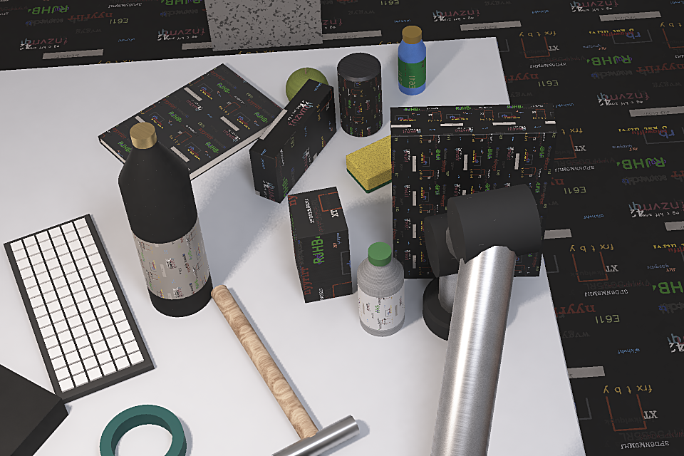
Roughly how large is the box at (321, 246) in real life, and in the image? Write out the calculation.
True size ≈ 15.4 cm
Edge pixels: (314, 190), (328, 298)
Size in pixels = sqrt((328 - 314)^2 + (298 - 190)^2) = 109 px
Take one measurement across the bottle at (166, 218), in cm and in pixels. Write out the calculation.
True size ≈ 8.6 cm
Edge pixels: (130, 228), (196, 210)
Size in pixels = sqrt((196 - 130)^2 + (228 - 210)^2) = 68 px
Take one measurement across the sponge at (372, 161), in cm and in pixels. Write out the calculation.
True size ≈ 6.7 cm
Edge pixels: (365, 146), (384, 185)
Size in pixels = sqrt((384 - 365)^2 + (185 - 146)^2) = 43 px
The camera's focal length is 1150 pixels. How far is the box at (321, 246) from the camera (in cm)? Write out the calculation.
Depth = focal length * true size / size in pixels = 1150 * 15.4 / 109 = 162.5 cm
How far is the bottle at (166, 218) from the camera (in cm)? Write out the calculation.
Depth = focal length * true size / size in pixels = 1150 * 8.6 / 68 = 145.4 cm
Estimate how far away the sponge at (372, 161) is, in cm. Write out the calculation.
Depth = focal length * true size / size in pixels = 1150 * 6.7 / 43 = 179.2 cm
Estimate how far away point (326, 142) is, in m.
1.789
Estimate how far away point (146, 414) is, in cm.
145.2
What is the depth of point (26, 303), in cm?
159.2
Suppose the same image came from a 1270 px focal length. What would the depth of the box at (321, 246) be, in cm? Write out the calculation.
Depth = focal length * true size / size in pixels = 1270 * 15.4 / 109 = 179.4 cm
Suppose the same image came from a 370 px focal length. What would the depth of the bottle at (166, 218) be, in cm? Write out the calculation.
Depth = focal length * true size / size in pixels = 370 * 8.6 / 68 = 46.8 cm
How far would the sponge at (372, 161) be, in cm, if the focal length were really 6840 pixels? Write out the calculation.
Depth = focal length * true size / size in pixels = 6840 * 6.7 / 43 = 1065.8 cm
